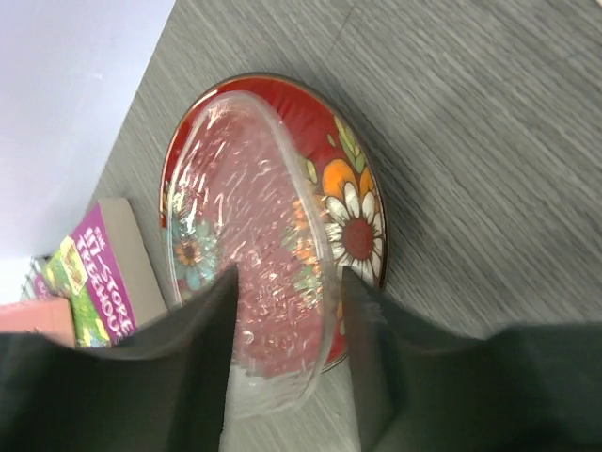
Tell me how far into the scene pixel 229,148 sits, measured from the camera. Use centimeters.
about 19.4 centimeters
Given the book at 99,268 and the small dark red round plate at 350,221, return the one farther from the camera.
the book
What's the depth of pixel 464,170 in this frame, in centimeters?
about 14.3 centimeters
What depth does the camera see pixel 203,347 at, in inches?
about 3.4 inches
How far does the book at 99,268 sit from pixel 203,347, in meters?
about 0.249 meters
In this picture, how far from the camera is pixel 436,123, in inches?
about 5.8 inches
